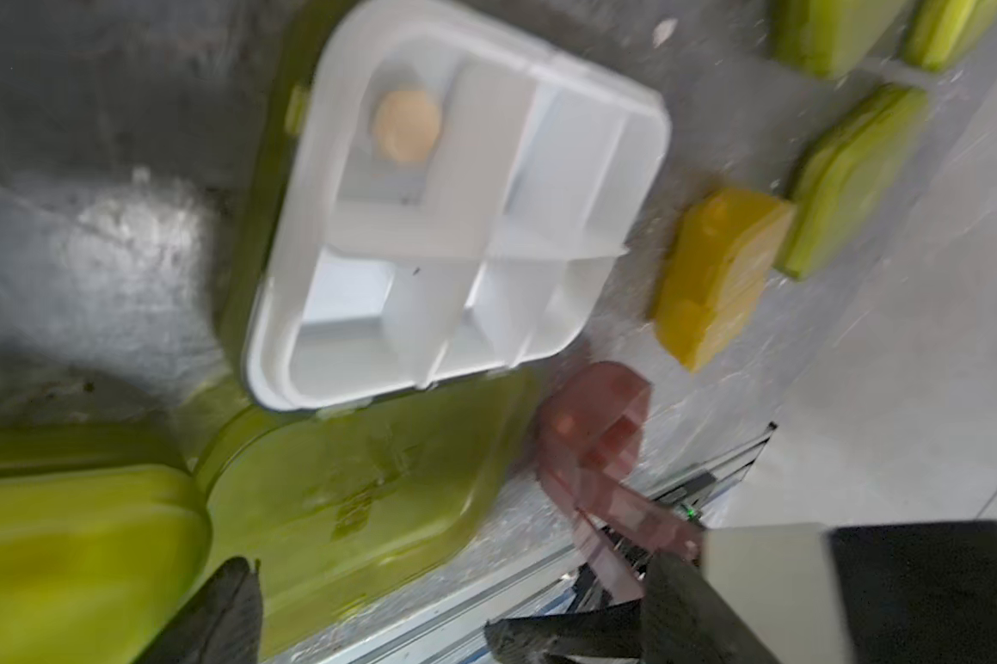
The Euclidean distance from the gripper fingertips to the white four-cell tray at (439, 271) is two inches.
